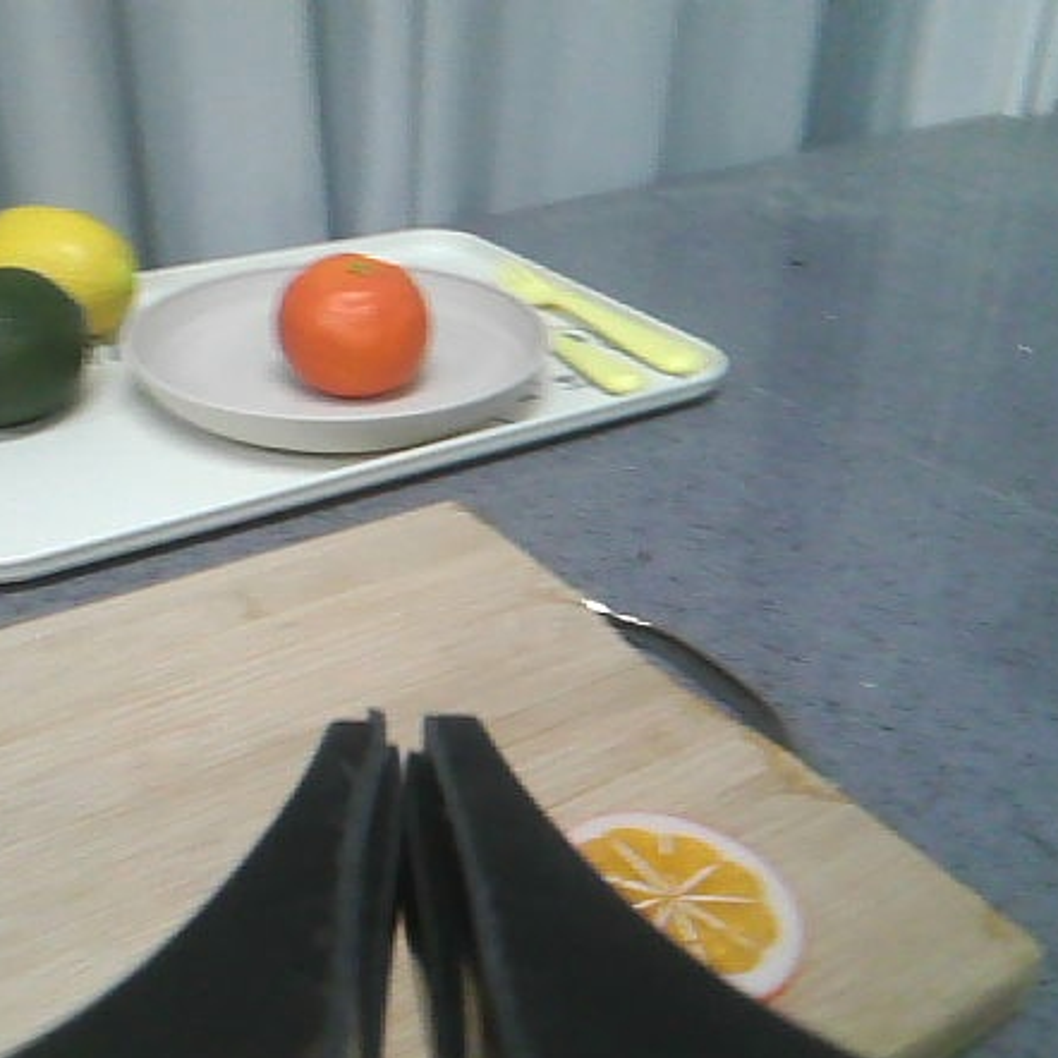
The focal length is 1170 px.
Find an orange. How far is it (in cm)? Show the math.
Position in the image: (695, 884)
Endpoints: (607, 816), (799, 960)
Apparent span = sqrt((799 - 607)^2 + (960 - 816)^2) = 240 px
True span: about 5.4 cm
Distance from the camera = focal length * true span / apparent span = 1170 * 5.4 / 240 = 26.3 cm
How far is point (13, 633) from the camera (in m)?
0.367
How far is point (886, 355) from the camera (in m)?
0.608
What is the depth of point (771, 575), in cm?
42.8
